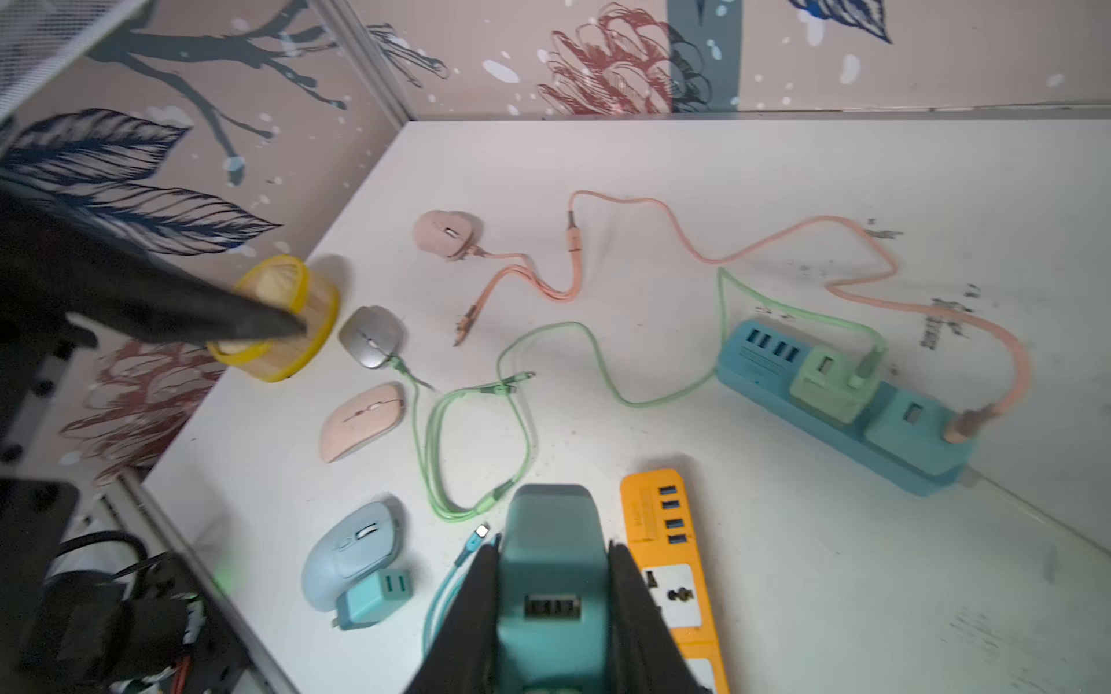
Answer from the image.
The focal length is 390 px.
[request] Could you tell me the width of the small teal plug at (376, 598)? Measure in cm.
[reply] 3.9
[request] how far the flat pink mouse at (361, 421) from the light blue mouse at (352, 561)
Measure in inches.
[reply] 5.4
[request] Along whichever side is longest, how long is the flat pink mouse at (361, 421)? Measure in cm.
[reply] 11.7
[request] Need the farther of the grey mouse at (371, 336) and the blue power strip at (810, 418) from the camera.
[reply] grey mouse
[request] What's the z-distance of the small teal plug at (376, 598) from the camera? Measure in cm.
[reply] 32.5
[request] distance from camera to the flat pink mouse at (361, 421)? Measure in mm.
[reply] 443
